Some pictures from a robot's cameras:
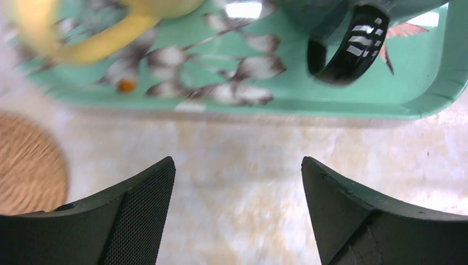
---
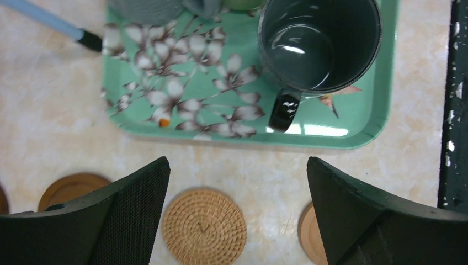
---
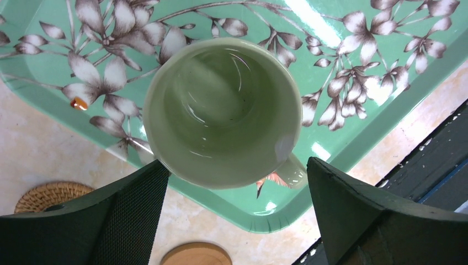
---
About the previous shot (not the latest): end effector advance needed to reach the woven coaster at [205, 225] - 1.3 cm
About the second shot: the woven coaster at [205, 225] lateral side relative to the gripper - left
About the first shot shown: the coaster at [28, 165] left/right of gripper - left
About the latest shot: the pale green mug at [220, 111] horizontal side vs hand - left
